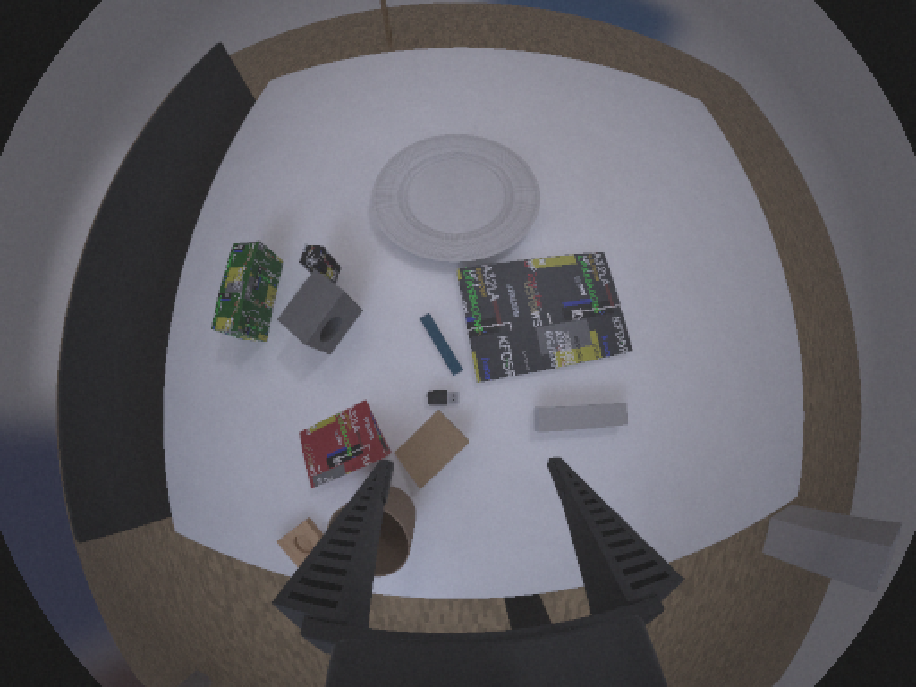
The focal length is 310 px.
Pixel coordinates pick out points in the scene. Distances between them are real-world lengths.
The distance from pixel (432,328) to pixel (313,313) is 4.9 inches.
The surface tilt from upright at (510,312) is 90 degrees.
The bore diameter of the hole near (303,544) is 1.0 inches.
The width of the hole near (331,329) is 1.3 inches.
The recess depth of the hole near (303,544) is 0.3 inches.
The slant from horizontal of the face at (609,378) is 0 degrees.
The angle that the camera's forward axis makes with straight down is 11 degrees.
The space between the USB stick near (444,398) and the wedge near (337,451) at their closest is 2.3 inches.
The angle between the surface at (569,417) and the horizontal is 0 degrees.
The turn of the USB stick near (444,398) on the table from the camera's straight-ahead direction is 90 degrees.
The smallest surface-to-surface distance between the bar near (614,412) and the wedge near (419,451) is 2.8 inches.
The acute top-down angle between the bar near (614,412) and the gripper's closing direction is 0 degrees.
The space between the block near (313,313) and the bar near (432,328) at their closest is 2.7 inches.
